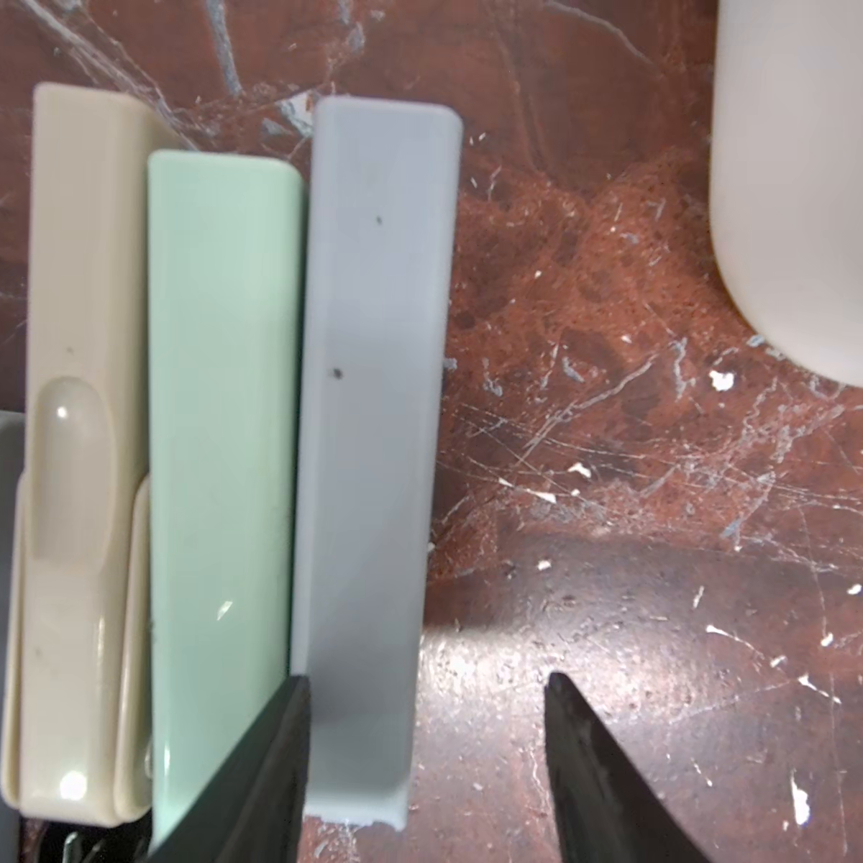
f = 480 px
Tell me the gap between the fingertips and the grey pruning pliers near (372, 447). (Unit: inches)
The gap is 1.9in.
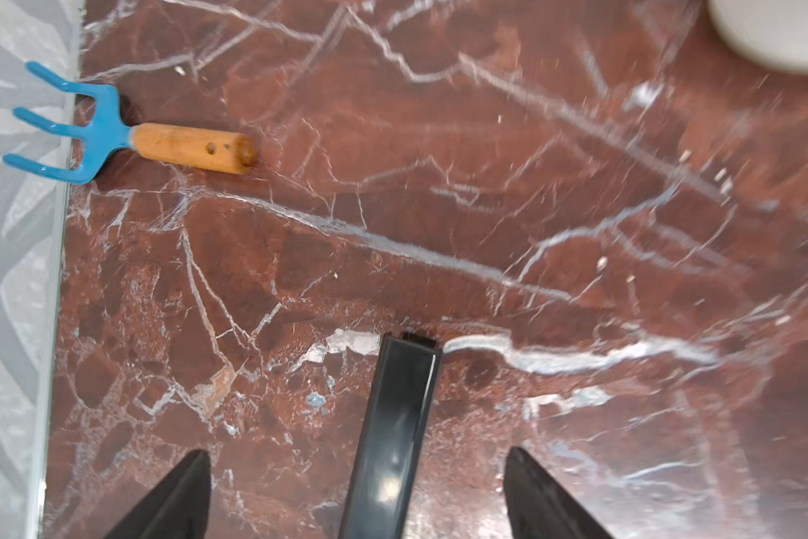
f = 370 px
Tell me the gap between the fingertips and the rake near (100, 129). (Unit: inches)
The gap is 11.1in.
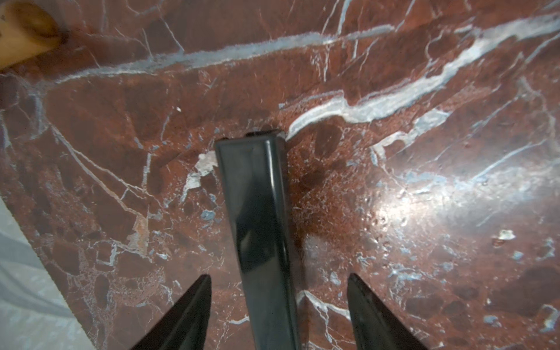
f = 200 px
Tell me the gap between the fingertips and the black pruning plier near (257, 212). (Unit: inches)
The gap is 1.5in.
